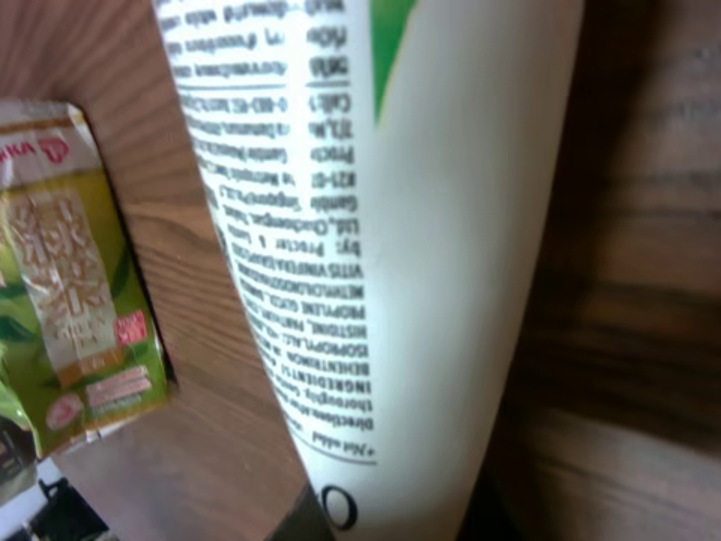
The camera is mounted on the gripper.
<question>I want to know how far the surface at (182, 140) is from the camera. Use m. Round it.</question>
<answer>That's 0.15 m.</answer>
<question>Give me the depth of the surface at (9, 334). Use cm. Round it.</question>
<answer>Depth: 19 cm.</answer>
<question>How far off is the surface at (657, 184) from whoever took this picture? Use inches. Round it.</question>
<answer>That's 3 in.</answer>
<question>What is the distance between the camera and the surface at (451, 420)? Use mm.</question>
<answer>I'd say 66 mm.</answer>
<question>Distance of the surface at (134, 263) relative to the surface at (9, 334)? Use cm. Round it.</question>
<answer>The distance is about 5 cm.</answer>
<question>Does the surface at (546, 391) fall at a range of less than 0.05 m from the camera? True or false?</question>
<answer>False</answer>
